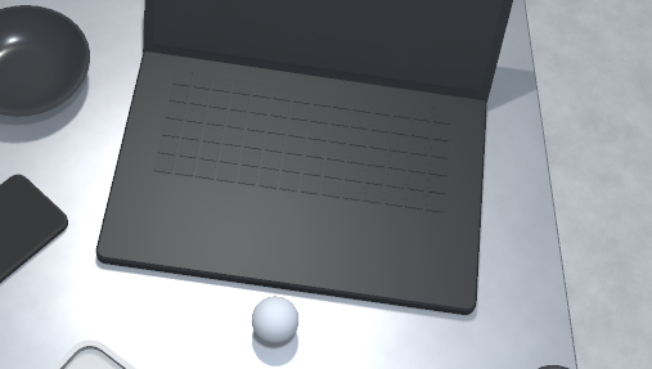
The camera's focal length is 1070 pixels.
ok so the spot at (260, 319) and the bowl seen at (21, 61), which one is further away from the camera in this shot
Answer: Depth comparison of the spot at (260, 319) and the bowl seen at (21, 61): the farther is the bowl seen at (21, 61).
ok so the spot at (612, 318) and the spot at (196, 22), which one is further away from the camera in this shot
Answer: Depth comparison of the spot at (612, 318) and the spot at (196, 22): the farther is the spot at (612, 318).
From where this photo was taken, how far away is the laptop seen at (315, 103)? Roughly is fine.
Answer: The laptop seen at (315, 103) lies at roughly 40 inches from the camera.
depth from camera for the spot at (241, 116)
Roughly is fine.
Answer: The camera is separated from the spot at (241, 116) by 39 inches.
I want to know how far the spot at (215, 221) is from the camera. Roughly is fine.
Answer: The scene depth at the spot at (215, 221) is 37 inches.
